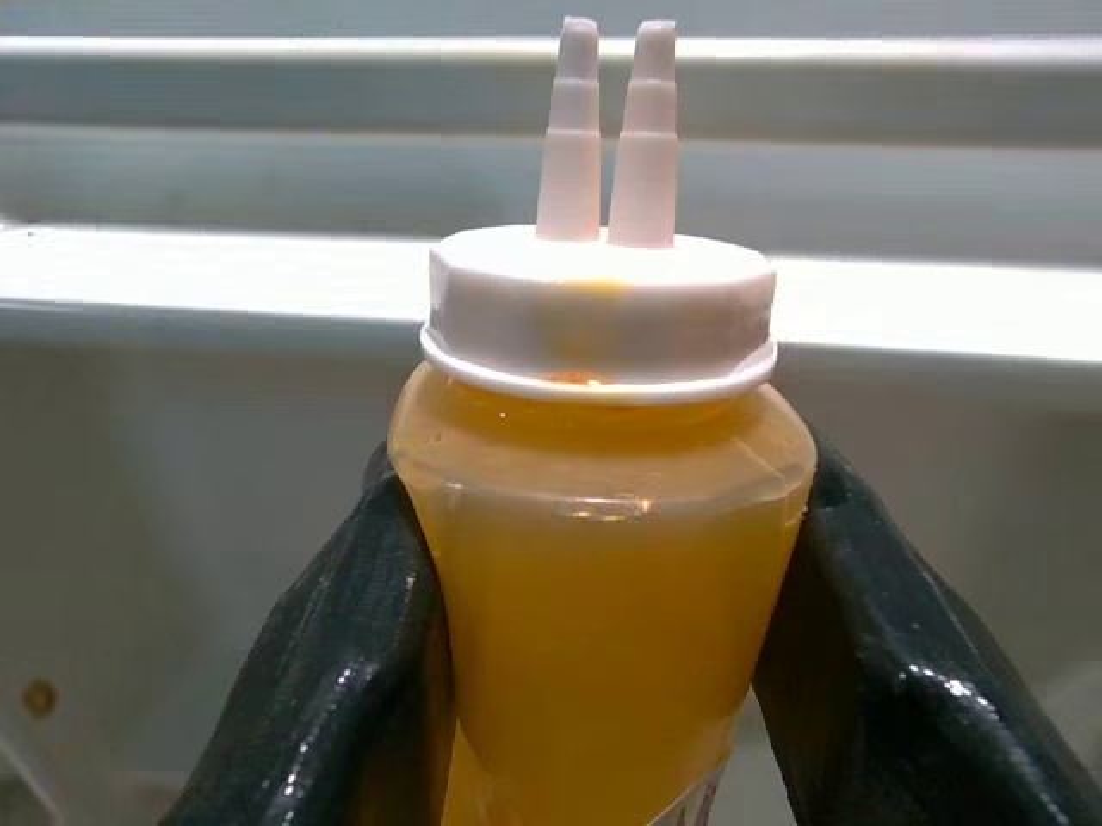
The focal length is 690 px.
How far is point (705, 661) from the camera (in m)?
0.067
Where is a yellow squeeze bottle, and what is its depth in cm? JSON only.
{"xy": [603, 463], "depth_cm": 6.1}
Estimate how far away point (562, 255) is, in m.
0.064
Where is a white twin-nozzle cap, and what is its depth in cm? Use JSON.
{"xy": [629, 314], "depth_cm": 5.8}
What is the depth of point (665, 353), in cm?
6.0
